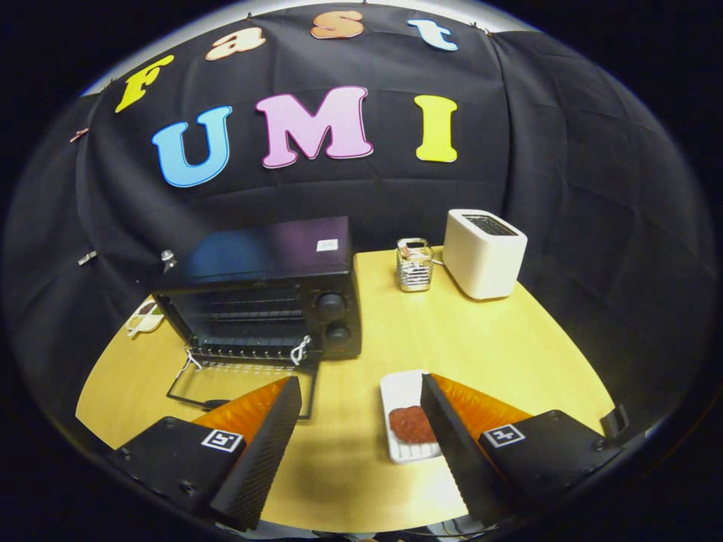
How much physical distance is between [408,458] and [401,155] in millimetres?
876

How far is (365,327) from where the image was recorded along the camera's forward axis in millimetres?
443

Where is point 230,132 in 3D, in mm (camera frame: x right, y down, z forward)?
(-417, -523, 591)

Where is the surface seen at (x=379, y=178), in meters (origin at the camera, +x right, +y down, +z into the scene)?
(0.060, -0.353, 0.769)

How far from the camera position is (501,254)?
414 millimetres

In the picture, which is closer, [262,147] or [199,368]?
[199,368]

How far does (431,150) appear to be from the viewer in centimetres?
73.8

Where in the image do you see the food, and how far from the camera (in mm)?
(412,424), 208 mm

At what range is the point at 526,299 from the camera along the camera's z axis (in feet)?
1.511

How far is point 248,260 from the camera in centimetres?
32.5

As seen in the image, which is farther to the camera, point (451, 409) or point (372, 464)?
point (372, 464)

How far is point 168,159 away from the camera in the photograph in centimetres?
56.5

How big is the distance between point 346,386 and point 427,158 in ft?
2.666

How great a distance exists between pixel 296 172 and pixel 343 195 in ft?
0.582

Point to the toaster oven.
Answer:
(260, 293)

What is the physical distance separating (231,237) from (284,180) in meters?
0.388

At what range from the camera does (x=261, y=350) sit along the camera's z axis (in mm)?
363

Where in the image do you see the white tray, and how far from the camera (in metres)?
(400, 391), 0.282 metres

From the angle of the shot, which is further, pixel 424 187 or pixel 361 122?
pixel 424 187

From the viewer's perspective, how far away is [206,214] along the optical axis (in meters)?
0.715
